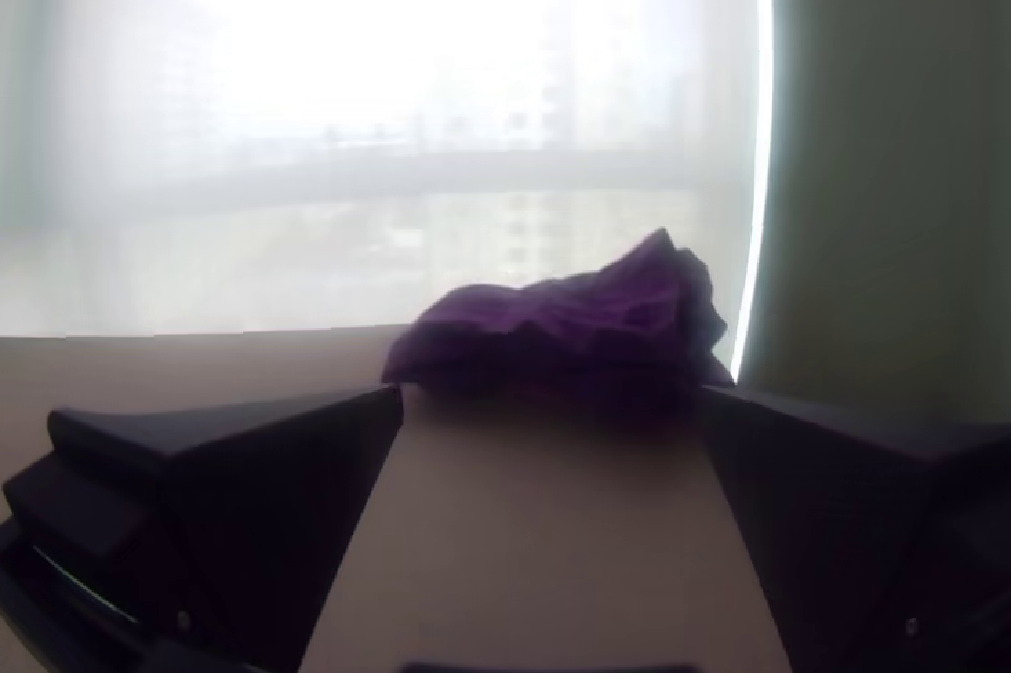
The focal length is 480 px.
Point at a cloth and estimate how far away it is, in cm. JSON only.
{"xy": [595, 339], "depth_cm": 35.5}
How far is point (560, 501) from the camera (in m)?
0.290
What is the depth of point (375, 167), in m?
0.720
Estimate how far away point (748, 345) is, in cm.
89.5
